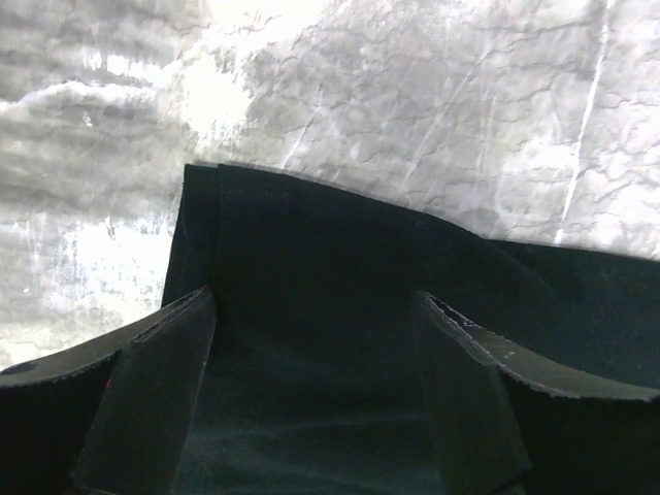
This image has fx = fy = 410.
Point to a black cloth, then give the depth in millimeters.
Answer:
x=339, y=237, 159 millimetres
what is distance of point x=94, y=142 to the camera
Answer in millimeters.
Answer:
It's about 132 millimetres away.
